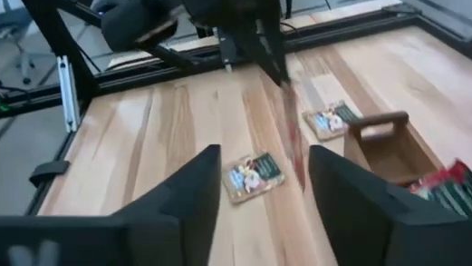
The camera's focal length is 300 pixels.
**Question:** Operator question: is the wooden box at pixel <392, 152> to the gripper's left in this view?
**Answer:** Nope.

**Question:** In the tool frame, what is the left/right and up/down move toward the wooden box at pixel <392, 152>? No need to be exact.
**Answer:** Right 7 in, down 5 in.

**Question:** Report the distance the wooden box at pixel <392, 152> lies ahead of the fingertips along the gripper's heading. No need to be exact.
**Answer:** About 9 in.

